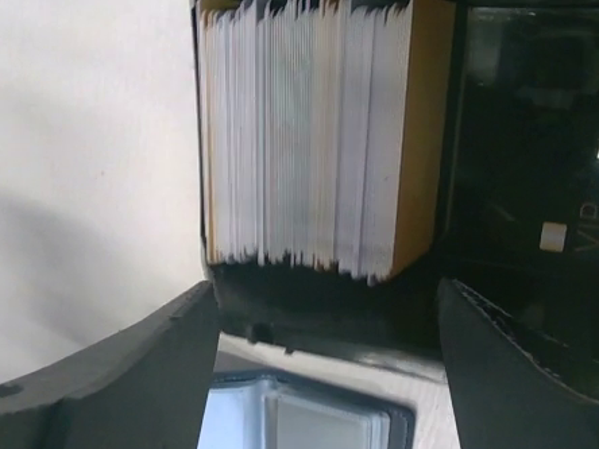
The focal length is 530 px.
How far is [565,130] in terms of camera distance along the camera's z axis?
0.185 meters

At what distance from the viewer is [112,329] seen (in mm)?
322

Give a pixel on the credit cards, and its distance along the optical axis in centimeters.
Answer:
[305,134], 17.0 centimeters

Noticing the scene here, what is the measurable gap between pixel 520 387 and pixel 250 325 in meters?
0.104

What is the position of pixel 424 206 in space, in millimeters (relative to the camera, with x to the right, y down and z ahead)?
(45, -6, 186)

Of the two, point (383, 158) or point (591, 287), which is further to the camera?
point (591, 287)

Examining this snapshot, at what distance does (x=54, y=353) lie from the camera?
0.352 meters

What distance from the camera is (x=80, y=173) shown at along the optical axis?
0.295m

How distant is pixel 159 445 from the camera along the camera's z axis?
101mm

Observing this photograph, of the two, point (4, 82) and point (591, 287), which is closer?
point (591, 287)

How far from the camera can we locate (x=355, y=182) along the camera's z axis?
0.168 metres

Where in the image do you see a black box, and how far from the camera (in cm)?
(575, 167), 18.7 cm

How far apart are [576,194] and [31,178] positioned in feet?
0.936

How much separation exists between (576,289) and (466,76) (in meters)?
0.090

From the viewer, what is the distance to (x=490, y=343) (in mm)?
100

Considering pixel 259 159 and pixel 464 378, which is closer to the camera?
pixel 464 378

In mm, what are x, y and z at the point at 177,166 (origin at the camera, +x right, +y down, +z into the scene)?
(-60, -29, 266)

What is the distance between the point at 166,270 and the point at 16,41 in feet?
0.472

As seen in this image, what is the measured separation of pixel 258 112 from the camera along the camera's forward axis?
0.174 metres
